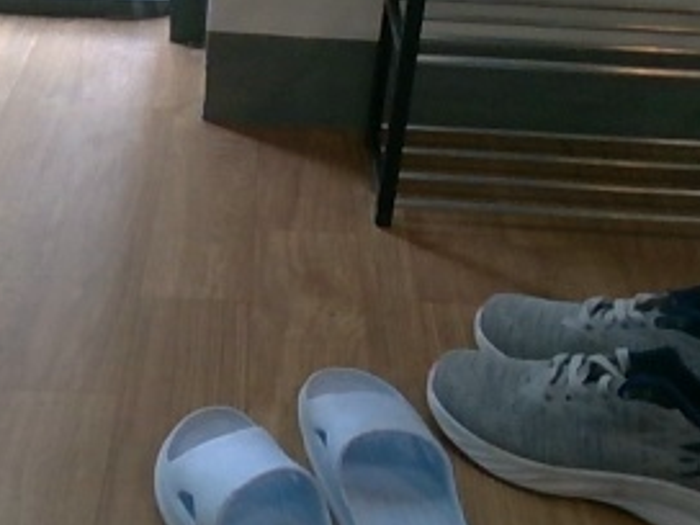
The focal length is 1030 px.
Depth reading at the sandals at x=322, y=510? -> 71.2 centimeters.
Pick the farther one: pixel x=685, y=225 or pixel x=464, y=348. -> Pixel x=685, y=225.
Judge whether pixel x=436, y=165 lies more than 50 centimeters away from the camera. True or false? -> True.
